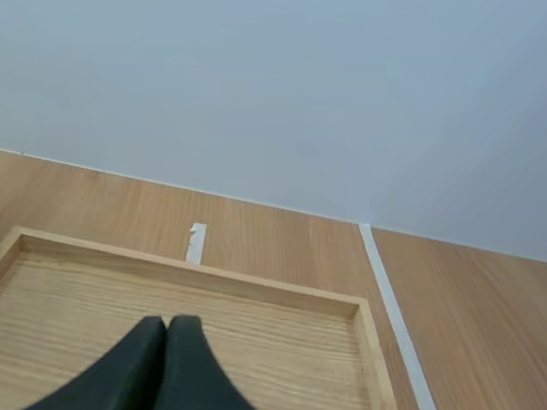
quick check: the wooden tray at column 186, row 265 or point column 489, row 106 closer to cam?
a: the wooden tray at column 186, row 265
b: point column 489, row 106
a: the wooden tray at column 186, row 265
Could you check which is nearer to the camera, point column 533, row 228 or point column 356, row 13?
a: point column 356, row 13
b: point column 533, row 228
a: point column 356, row 13
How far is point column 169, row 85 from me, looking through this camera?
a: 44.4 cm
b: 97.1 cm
a: 44.4 cm
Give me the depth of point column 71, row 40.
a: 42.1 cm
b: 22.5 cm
a: 42.1 cm
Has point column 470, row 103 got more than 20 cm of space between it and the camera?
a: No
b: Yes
b: Yes
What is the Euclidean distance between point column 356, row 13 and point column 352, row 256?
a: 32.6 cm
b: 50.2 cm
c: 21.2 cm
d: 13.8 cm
c: 21.2 cm
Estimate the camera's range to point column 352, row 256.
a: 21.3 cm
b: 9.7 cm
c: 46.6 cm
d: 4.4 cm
c: 46.6 cm
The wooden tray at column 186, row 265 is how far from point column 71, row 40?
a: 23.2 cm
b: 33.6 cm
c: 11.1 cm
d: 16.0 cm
a: 23.2 cm
